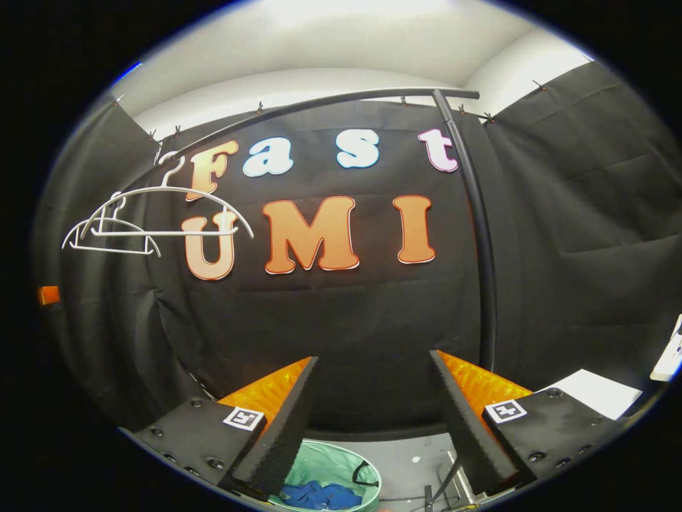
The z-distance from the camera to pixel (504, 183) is 983 mm.
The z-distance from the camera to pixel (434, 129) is 1051 mm.
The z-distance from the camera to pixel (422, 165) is 1005 mm.
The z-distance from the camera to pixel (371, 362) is 932 mm.
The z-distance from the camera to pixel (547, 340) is 774 mm.
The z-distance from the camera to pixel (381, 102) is 1069 mm.
